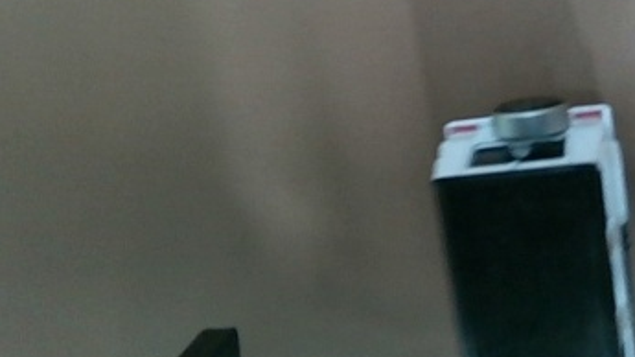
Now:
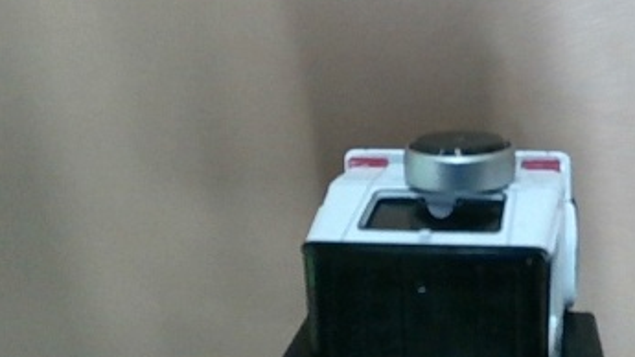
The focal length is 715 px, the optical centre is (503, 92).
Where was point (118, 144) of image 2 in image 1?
out of view
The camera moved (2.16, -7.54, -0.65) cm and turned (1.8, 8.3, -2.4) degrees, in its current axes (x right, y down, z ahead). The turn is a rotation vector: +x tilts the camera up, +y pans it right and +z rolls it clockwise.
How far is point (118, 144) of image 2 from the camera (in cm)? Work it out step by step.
Match in image 1: out of view, so can't triangulate
Depth ≈ 21.5 cm
